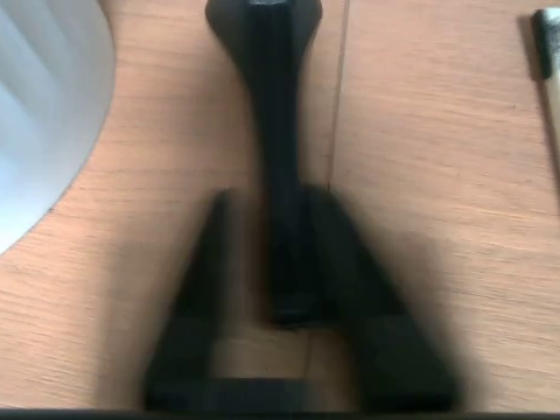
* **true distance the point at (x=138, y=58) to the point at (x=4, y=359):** 0.117 m
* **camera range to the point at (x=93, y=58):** 0.132 m
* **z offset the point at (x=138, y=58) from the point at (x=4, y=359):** 0.042 m
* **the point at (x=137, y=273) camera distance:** 0.122 m
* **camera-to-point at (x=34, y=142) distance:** 0.112 m
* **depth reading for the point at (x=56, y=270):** 0.120 m
